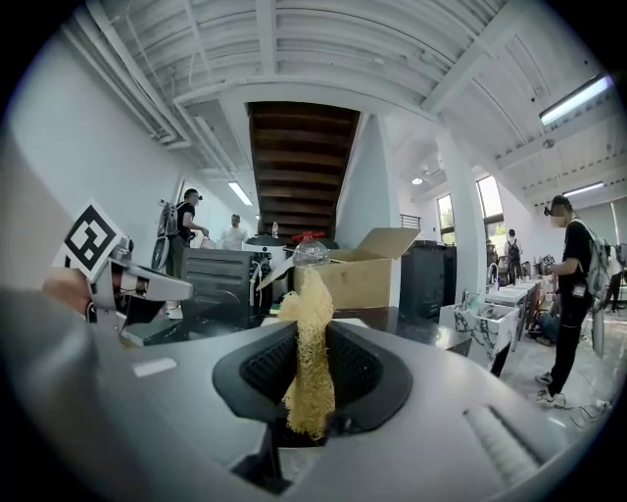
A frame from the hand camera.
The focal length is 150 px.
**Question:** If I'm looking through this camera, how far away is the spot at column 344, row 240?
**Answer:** 2204 mm

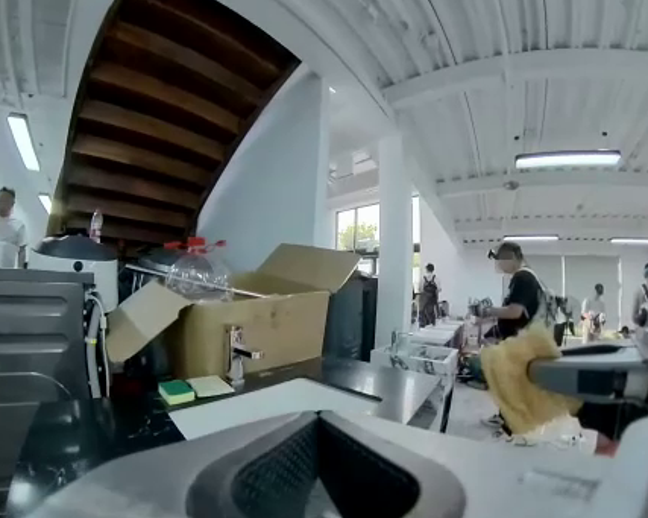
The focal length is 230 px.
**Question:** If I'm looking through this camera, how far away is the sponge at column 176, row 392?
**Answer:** 398 mm

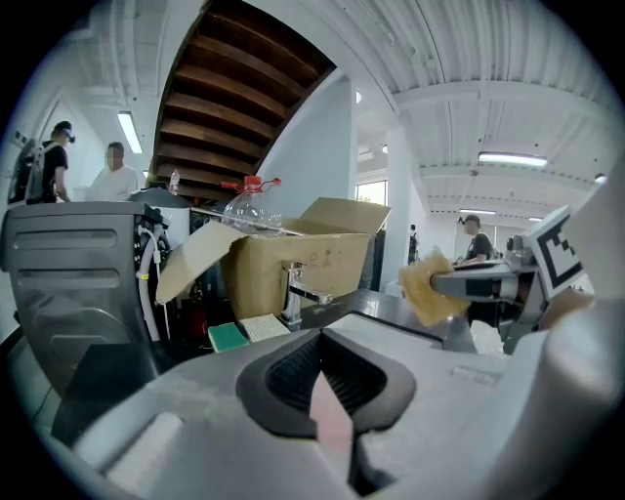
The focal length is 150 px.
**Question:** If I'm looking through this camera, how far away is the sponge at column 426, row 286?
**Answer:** 172 mm

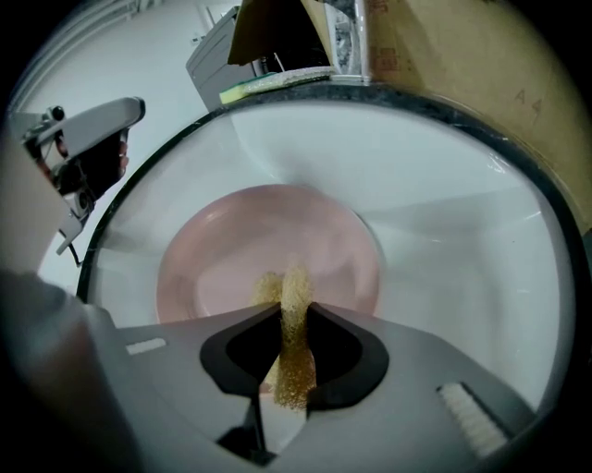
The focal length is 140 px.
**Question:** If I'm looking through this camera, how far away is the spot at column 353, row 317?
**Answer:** 75 mm

